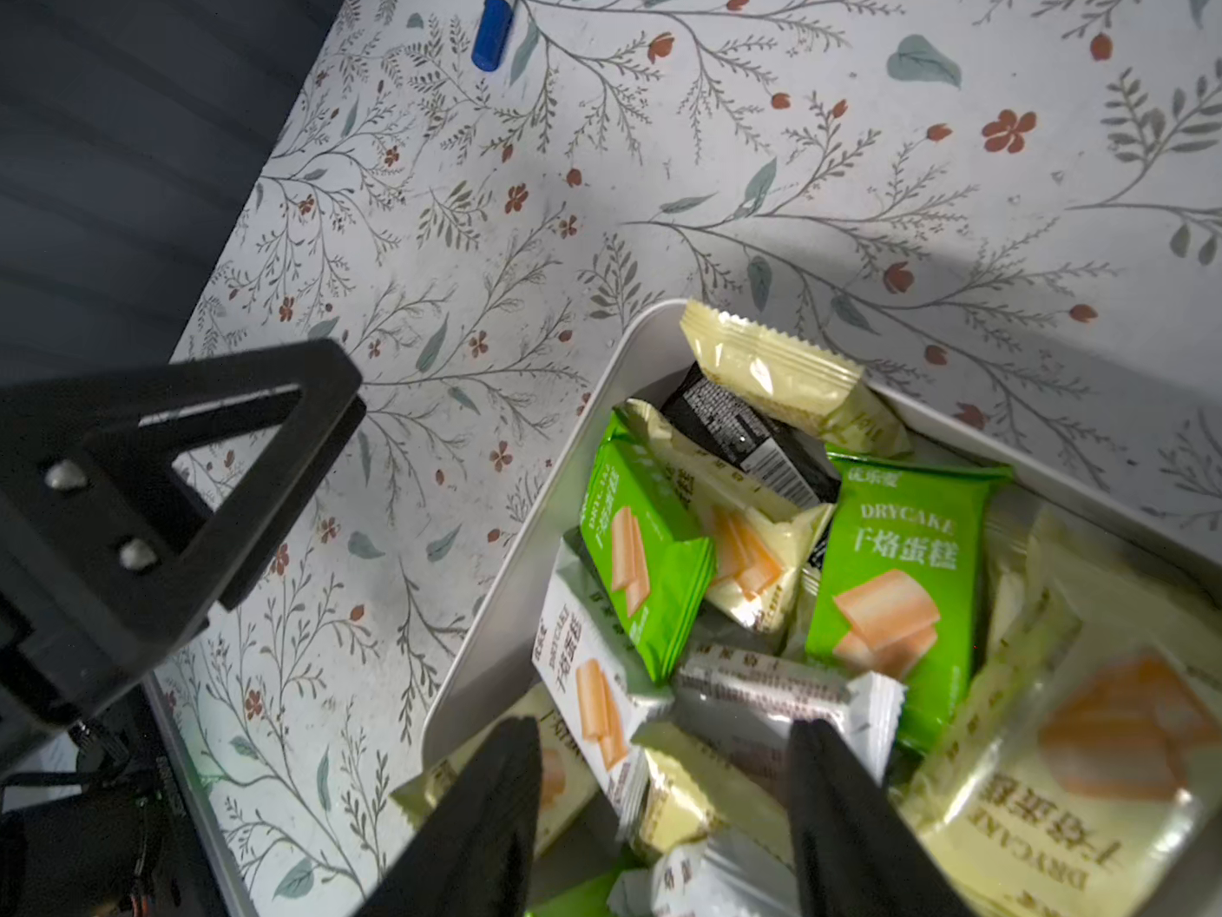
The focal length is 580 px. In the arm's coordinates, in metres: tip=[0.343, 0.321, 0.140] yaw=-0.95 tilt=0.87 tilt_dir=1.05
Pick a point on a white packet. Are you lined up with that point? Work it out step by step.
White packet: at (781, 699)
Going straight down, the gripper lands at: (800, 690)
Offset right in the image ≈ -0.005 m
Offset up in the image ≈ -0.002 m
Image right, in the arm's axes = (cos(yaw), sin(yaw)) = (cos(-0.95), sin(-0.95)) = (0.582, -0.813)
Image up, in the arm's axes = (-sin(yaw), cos(yaw)) = (0.813, 0.582)
Move = offset right × image right + offset up × image up = -0.005 × (0.582, -0.813) + (-0.002) × (0.813, 0.582) = (-0.005, 0.003) m
Target = tip + move = (0.343, 0.321) + (-0.005, 0.003) = (0.338, 0.324) m
Distance to move = √((-0.005)² + 0.003²) = 0.006 m
Lined up (within 0.02 m)? 0.006 < 0.02, so yes
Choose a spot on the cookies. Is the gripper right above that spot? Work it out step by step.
Cookies: at (896, 563)
Going straight down, the gripper lands at: (800, 690)
Offset right in the image ≈ 0.029 m
Offset up in the image ≈ 0.033 m
Image right, in the arm's axes = (cos(yaw), sin(yaw)) = (cos(-0.95), sin(-0.95)) = (0.582, -0.813)
Image up, in the arm's axes = (-sin(yaw), cos(yaw)) = (0.813, 0.582)
Move = offset right × image right + offset up × image up = 0.029 × (0.582, -0.813) + 0.033 × (0.813, 0.582) = (0.044, -0.004) m
Target = tip + move = (0.343, 0.321) + (0.044, -0.004) = (0.387, 0.317) m
Distance to move = √(0.044² + (-0.004)²) = 0.044 m
Lined up (within 0.02 m)? 0.044 ≥ 0.02, so no
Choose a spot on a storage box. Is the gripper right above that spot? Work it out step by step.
Storage box: at (511, 617)
Going straight down, the gripper lands at: (800, 690)
Offset right in the image ≈ -0.110 m
Offset up in the image ≈ 0.017 m
Image right, in the arm's axes = (cos(yaw), sin(yaw)) = (cos(-0.95), sin(-0.95)) = (0.582, -0.813)
Image up, in the arm's axes = (-sin(yaw), cos(yaw)) = (0.813, 0.582)
Move = offset right × image right + offset up × image up = -0.110 × (0.582, -0.813) + 0.017 × (0.813, 0.582) = (-0.050, 0.099) m
Target = tip + move = (0.343, 0.321) + (-0.050, 0.099) = (0.293, 0.420) m
Distance to move = √((-0.050)² + 0.099²) = 0.111 m
Lined up (within 0.02 m)? 0.111 ≥ 0.02, so no
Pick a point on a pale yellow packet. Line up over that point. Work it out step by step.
Pale yellow packet: at (771, 366)
Going straight down, the gripper lands at: (800, 690)
Offset right in the image ≈ 0.007 m (measured in the arm's xy plane; from this camera angle, the point appears left of the landing spot)
Offset up in the image ≈ 0.077 m
Image right, in the arm's axes = (cos(yaw), sin(yaw)) = (cos(-0.95), sin(-0.95)) = (0.582, -0.813)
Image up, in the arm's axes = (-sin(yaw), cos(yaw)) = (0.813, 0.582)
Move = offset right × image right + offset up × image up = 0.007 × (0.582, -0.813) + 0.077 × (0.813, 0.582) = (0.067, 0.039) m
Target = tip + move = (0.343, 0.321) + (0.067, 0.039) = (0.410, 0.360) m
Distance to move = √(0.067² + 0.039²) = 0.078 m
Lined up to begin with (within 0.02 m)? 0.078 ≥ 0.02, so no
